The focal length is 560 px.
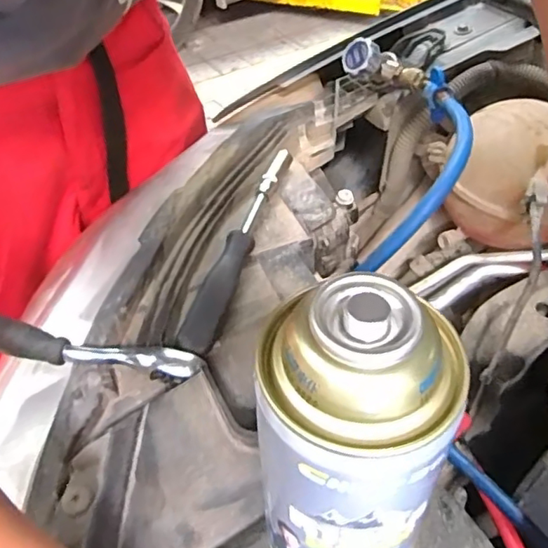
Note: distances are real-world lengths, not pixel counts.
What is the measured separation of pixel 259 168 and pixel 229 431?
21.9cm

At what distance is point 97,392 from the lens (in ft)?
1.093

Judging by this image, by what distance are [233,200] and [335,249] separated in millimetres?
96

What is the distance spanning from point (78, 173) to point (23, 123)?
7.0cm

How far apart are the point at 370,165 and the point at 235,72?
1.935m

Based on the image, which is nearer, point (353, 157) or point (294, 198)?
point (294, 198)

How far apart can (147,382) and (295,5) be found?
8.783 feet

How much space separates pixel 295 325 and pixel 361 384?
0.083 ft

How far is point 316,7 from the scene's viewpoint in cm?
264.9

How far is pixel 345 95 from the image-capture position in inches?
19.81

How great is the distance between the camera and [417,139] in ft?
1.668

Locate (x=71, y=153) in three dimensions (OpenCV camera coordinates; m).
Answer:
(-0.176, -0.106, 0.486)

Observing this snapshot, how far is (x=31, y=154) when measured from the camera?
46.3cm

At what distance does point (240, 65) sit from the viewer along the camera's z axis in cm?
244.2

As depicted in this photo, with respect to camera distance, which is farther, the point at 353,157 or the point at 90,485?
the point at 353,157

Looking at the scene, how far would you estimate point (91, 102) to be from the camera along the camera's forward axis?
1.559ft

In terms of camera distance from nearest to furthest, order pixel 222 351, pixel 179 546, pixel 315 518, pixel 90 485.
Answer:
pixel 315 518
pixel 179 546
pixel 90 485
pixel 222 351

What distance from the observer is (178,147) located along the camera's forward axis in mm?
592

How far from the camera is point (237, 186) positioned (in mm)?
434

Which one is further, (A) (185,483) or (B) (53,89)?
(B) (53,89)

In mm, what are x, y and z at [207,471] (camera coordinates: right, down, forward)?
(-34, 100, 292)

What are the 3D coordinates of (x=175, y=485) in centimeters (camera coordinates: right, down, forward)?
(-4.9, 10.5, 28.7)

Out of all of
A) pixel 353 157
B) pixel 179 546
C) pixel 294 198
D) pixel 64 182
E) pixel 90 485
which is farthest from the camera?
pixel 353 157
